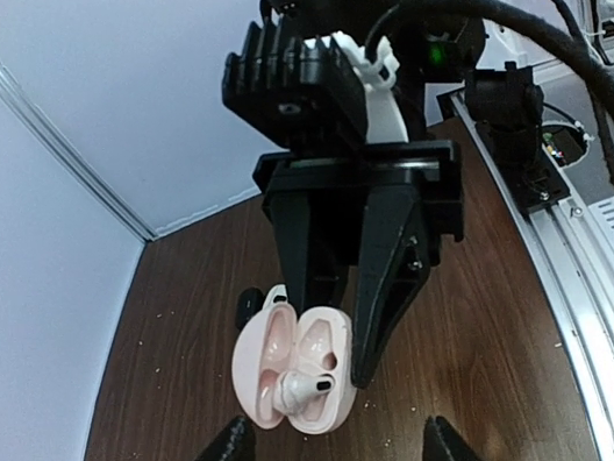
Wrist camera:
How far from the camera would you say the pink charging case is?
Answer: approx. 13.9 cm
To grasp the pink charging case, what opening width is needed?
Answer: approx. 4.2 cm
